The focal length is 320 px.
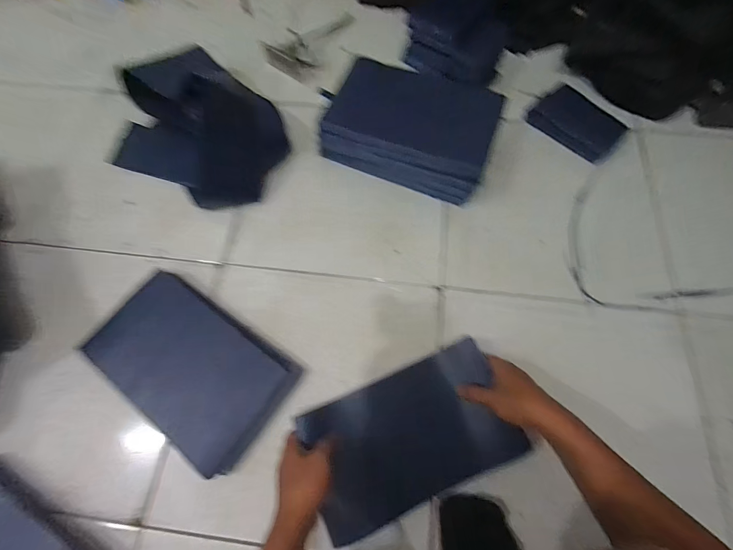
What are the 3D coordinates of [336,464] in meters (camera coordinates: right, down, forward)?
(-0.044, 0.277, 0.471)

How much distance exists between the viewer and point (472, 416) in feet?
1.515

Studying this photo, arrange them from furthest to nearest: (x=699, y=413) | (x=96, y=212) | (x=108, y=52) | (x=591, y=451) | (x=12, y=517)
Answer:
(x=108, y=52)
(x=96, y=212)
(x=699, y=413)
(x=12, y=517)
(x=591, y=451)

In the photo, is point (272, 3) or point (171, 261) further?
point (272, 3)

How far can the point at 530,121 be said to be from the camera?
2.263 ft

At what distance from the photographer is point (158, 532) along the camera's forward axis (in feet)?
1.481

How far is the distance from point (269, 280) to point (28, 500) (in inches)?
17.36

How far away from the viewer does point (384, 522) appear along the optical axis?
0.447 m

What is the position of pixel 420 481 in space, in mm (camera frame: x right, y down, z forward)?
(77, 295, 461)

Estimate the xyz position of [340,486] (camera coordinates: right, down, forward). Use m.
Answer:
(-0.038, 0.303, 0.461)

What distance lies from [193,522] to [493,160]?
2.665ft

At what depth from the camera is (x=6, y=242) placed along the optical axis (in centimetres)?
57.1

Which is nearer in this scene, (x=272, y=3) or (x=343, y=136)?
(x=343, y=136)

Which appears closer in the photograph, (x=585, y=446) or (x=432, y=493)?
(x=585, y=446)

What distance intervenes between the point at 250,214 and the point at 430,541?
0.601 metres

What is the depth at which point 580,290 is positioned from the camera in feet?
1.862

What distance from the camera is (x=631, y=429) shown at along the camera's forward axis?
48.7 centimetres

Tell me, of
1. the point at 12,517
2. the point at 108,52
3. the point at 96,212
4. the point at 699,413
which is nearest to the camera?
the point at 12,517

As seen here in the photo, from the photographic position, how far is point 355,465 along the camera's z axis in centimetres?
47.3

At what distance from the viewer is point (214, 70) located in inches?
25.05

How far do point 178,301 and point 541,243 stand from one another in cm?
64.9

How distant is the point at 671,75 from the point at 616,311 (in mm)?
516

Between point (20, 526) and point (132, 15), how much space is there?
107.7 centimetres
